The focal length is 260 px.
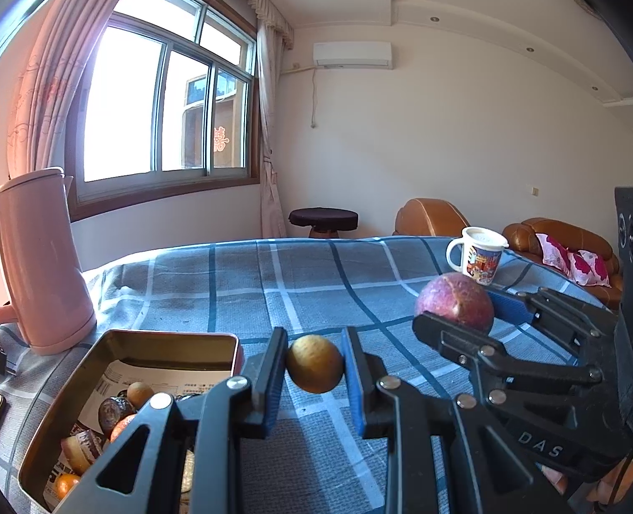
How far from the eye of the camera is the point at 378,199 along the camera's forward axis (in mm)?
2436

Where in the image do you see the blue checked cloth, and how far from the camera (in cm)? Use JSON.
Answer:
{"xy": [321, 277], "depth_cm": 40.6}

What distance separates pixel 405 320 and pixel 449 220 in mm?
1206

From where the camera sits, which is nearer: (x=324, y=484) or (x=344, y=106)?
(x=324, y=484)

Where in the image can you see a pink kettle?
[38,260]

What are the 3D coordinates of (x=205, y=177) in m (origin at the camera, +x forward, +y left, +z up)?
(1.647, 0.796, 0.580)

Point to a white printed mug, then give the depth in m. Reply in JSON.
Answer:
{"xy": [479, 254], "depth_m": 0.403}

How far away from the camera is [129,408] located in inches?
5.17

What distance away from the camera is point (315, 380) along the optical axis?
9.6cm

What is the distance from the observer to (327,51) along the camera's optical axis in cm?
195.3

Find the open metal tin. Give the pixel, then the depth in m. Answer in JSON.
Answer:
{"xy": [125, 347], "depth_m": 0.185}

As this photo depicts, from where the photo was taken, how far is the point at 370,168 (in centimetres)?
236.4

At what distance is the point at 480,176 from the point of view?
2.107m

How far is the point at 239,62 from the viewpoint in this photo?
6.062 feet

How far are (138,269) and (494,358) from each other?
443 mm

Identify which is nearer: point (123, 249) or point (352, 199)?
point (123, 249)

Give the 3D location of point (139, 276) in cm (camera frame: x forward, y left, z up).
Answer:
(33.1, 28.0, -2.8)

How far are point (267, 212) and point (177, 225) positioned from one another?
1.140 m

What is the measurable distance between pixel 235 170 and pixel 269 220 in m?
0.610

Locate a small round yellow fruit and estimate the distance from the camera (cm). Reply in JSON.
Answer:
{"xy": [315, 363], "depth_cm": 9.7}

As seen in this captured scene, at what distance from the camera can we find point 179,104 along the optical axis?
49.65 inches

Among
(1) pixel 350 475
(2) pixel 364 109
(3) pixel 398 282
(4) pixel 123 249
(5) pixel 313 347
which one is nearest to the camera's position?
(5) pixel 313 347
